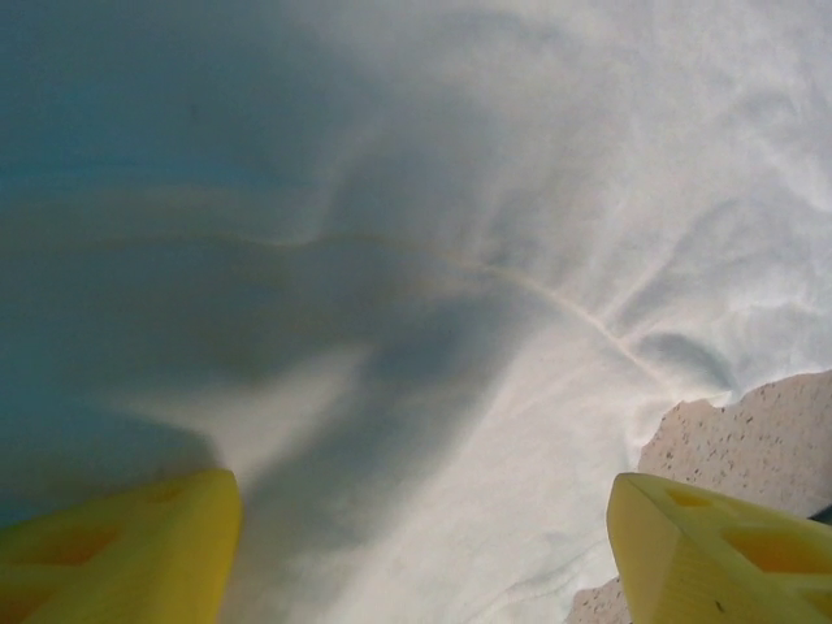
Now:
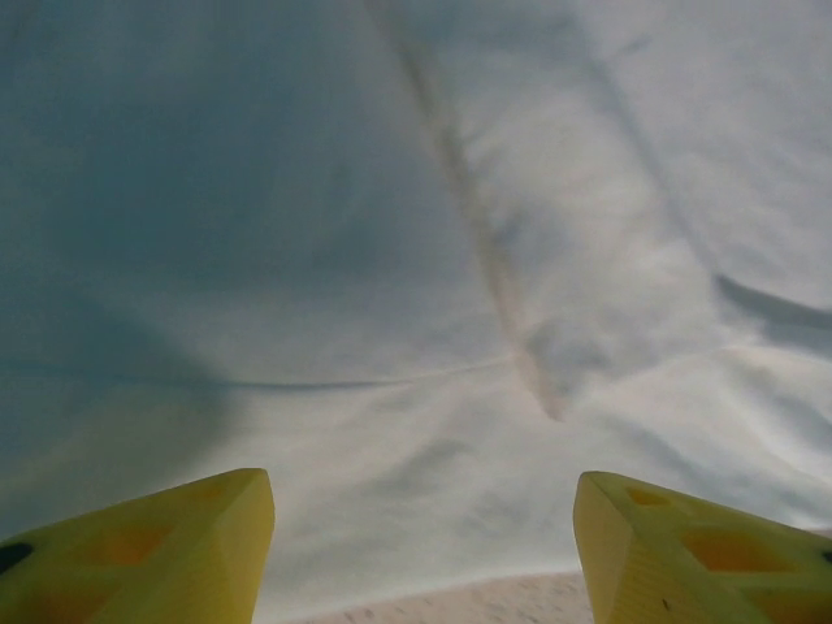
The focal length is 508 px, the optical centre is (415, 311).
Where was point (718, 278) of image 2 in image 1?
out of view
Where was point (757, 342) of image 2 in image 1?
out of view
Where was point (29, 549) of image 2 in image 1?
on the gripper
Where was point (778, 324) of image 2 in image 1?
out of view
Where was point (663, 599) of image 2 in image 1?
on the gripper
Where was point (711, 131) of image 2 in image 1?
out of view
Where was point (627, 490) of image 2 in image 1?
on the gripper
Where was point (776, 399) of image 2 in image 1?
out of view
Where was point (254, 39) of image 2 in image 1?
out of view
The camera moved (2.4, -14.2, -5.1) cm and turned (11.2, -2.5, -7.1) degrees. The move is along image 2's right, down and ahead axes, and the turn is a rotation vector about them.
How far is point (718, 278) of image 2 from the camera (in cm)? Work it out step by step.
Match in image 1: out of view, so can't triangulate
Estimated depth ≈ 19.7 cm
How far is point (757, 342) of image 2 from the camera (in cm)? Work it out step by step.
Match in image 1: out of view, so can't triangulate
Estimated depth ≈ 22.0 cm
